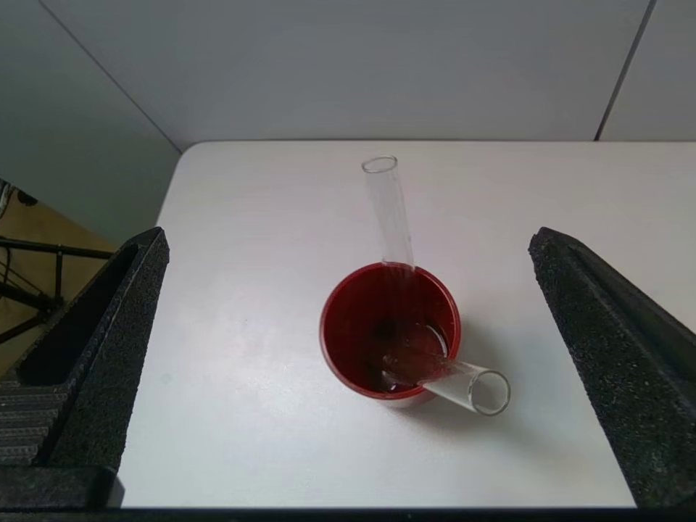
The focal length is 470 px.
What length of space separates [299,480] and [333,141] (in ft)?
0.988

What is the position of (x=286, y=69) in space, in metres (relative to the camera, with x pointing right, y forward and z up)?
(-0.050, 0.368, 0.152)

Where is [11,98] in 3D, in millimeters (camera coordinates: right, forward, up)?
(-362, 472, 175)

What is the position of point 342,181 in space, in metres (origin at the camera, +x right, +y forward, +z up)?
(-0.006, 0.435, 0.074)

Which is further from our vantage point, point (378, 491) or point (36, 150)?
point (36, 150)

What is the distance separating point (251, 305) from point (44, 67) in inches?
11.65

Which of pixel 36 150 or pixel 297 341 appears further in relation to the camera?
pixel 36 150

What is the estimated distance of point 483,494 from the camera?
0.315 m

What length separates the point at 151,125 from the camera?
47.6 cm

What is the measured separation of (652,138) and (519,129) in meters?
0.098

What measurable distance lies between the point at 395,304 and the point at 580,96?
20.1 cm

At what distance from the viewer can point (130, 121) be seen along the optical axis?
18.65 inches

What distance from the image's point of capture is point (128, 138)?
513mm

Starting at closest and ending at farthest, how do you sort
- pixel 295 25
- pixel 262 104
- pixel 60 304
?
pixel 295 25 < pixel 262 104 < pixel 60 304

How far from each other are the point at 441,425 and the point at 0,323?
1.673 meters

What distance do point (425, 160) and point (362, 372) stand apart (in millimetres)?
199

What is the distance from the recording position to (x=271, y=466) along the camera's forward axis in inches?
13.74

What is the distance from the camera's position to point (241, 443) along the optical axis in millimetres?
361

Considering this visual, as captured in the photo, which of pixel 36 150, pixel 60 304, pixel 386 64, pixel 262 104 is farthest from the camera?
pixel 60 304

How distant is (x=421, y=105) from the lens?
1.265 ft

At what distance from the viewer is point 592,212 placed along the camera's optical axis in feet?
1.224

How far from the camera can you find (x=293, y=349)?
0.382m

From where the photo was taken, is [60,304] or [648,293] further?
[60,304]
